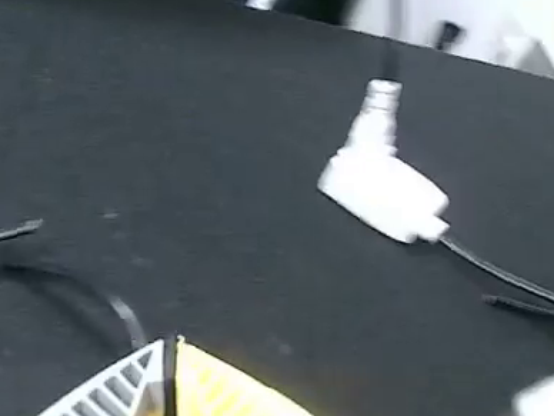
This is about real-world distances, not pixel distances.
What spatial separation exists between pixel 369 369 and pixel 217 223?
88 mm

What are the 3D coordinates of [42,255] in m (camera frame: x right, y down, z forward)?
(-0.091, 0.018, 0.243)

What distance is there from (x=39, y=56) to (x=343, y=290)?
0.643 ft

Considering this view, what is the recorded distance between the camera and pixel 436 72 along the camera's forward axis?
435mm

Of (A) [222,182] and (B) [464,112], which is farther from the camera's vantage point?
(B) [464,112]

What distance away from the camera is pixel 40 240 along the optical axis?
248 millimetres

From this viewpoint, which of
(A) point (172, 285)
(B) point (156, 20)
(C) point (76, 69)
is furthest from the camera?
(B) point (156, 20)

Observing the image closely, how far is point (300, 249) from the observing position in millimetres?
287

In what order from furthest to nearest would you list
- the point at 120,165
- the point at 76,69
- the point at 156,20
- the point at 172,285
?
the point at 156,20
the point at 76,69
the point at 120,165
the point at 172,285

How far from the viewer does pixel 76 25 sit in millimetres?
360

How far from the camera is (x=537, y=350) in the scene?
0.935ft

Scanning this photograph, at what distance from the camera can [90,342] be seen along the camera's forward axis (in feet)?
0.733

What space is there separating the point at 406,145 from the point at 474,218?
57 mm

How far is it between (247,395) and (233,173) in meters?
0.211

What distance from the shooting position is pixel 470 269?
0.310 meters

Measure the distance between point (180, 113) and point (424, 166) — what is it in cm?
13.2

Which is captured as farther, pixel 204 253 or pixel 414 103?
pixel 414 103

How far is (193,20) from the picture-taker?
1.300ft

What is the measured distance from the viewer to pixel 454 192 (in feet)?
1.143

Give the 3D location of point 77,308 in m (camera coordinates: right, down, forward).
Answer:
(-0.073, 0.037, 0.232)

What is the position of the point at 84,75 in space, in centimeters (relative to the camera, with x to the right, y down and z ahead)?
(-9.9, -6.8, 33.0)

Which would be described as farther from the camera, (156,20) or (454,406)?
(156,20)

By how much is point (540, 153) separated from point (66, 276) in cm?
28.5
